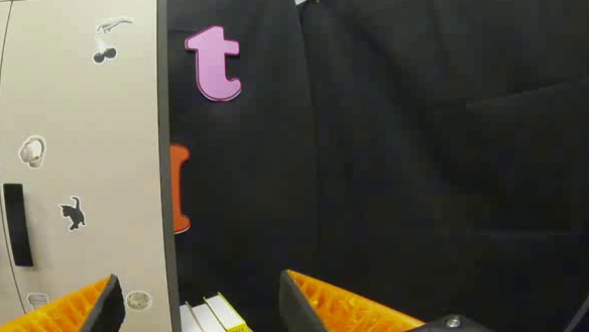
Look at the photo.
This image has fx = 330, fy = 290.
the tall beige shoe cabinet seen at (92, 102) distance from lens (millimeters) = 435
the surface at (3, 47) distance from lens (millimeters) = 335
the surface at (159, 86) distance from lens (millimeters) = 495
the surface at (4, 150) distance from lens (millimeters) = 355
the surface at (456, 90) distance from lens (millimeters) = 873
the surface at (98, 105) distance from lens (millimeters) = 440
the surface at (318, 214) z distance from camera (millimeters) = 1309
